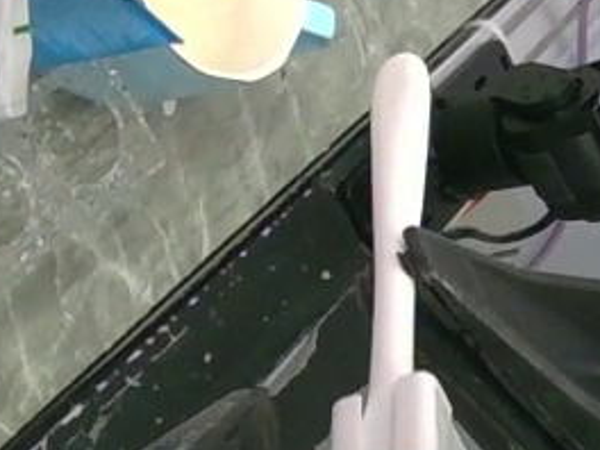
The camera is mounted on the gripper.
If I'm looking through this camera, how far away is the surface at (26, 285)? Answer in a sentence.
The camera is separated from the surface at (26, 285) by 18.2 inches.
Next: depth of the surface at (207, 169) minus depth of the surface at (214, 412). Answer in a sentence.
The depth gap between the surface at (214, 412) and the farther surface at (207, 169) is 15.7 inches.
Compute the norm of the vector from the surface at (46, 178) to the surface at (539, 239). Answer in a sentence.
Going straight from the surface at (46, 178) to the surface at (539, 239) covers 14.8 inches.
distance camera the surface at (46, 178)
Answer in a sentence.
The surface at (46, 178) sits 18.7 inches from the camera.
